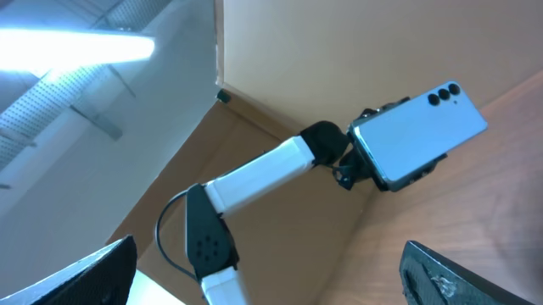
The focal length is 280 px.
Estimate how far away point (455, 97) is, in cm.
31.4
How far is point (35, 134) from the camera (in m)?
2.203
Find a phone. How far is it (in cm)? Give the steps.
Location: (402, 138)
Edge pixels: (402, 102), (436, 161)
Size in pixels = √((436 - 402)² + (161 - 102)²) = 68 px
Physical size ≈ 7.4 cm
Depth = focal length × physical size / size in pixels = 280 × 7.4 / 68 = 30.5 cm
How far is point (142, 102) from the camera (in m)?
2.998
